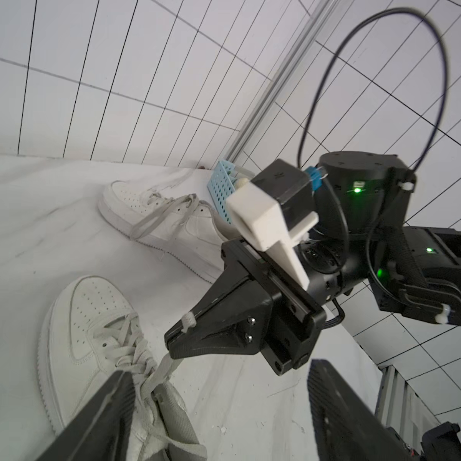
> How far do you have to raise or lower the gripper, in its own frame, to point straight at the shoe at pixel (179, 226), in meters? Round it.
Down: 0.10 meters.
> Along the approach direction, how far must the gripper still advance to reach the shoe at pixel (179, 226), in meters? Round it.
0.32 meters.
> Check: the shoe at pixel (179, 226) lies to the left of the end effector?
Yes.
